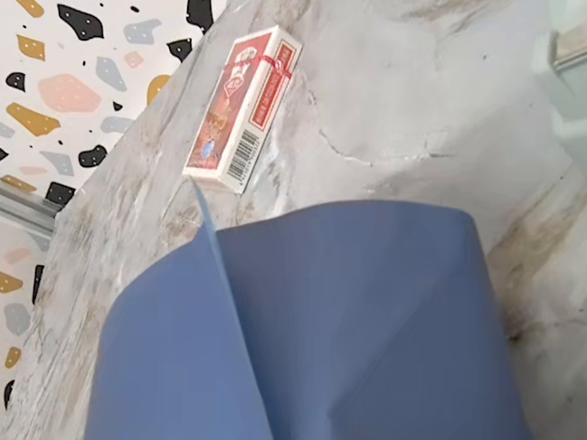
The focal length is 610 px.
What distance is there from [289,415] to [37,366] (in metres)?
0.549

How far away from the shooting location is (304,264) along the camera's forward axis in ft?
0.472

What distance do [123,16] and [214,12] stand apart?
86mm

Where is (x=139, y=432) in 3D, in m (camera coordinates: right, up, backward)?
(-0.041, -0.053, -0.154)

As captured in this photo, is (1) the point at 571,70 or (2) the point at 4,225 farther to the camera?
(2) the point at 4,225

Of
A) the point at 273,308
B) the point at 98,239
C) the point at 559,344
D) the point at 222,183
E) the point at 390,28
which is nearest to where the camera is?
the point at 273,308

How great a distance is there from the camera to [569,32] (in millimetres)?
152

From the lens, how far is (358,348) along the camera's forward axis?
0.127 metres

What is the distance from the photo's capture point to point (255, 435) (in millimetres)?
117

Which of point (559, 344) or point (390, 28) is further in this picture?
point (390, 28)

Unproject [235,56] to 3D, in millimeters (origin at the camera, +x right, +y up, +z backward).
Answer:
(-37, 93, -403)

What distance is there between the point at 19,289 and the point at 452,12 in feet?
2.187

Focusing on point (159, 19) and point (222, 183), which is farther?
point (159, 19)

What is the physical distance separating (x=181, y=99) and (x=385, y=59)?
0.271m

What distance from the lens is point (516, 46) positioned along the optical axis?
22.8 centimetres

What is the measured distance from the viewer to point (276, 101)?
36.8 cm

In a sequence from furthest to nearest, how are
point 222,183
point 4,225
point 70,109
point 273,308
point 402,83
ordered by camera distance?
point 4,225
point 70,109
point 222,183
point 402,83
point 273,308

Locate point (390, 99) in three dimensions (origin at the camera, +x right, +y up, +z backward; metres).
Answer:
(0.042, 0.047, -0.279)

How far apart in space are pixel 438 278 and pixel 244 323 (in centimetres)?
4.8

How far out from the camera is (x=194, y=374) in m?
0.141

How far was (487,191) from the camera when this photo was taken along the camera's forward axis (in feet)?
0.690

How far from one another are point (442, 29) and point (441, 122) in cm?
4.6

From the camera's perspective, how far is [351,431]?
0.374 feet
